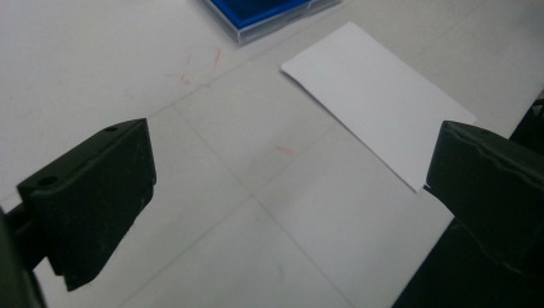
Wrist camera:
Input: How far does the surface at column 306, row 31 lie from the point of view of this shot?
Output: 26.4 cm.
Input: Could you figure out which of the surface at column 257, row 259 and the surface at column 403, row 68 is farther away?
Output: The surface at column 403, row 68.
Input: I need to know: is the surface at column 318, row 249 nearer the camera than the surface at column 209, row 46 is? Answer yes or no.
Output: Yes.
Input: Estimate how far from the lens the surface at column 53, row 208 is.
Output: 5.4 cm.
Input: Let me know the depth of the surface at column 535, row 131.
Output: 25.5 cm.
